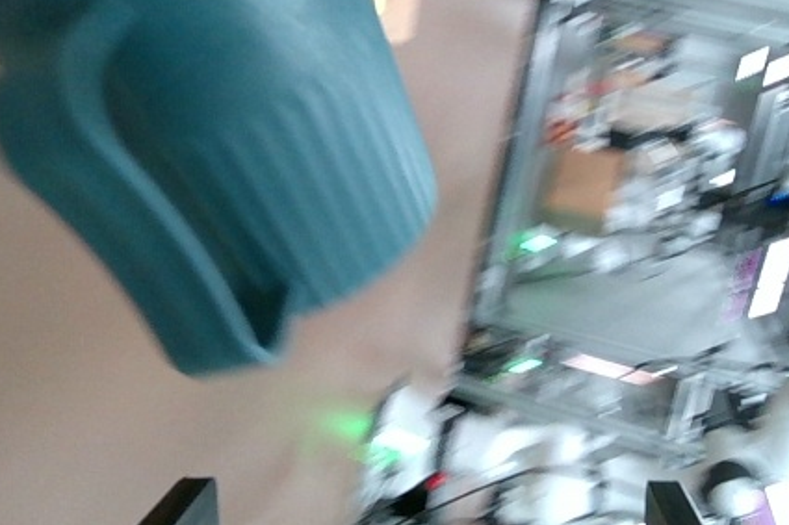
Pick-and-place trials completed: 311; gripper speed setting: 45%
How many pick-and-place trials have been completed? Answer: 311 trials
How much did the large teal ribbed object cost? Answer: The photo can't show its price, so I can't tell.
left or right to line up w/ the cup located at (x=197, y=119)? Tell me briefly. Answer: For the cup located at (x=197, y=119), it's left.
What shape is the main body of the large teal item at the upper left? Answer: It is roughly cylindrical, with a rounded end and ridged sides.
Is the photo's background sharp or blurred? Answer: The background is blurred.
Should the arm shift up or down, in the image from its camera, to be aimed at the cup located at (x=197, y=119)? Tell me briefly. Answer: Up, in its own frame.
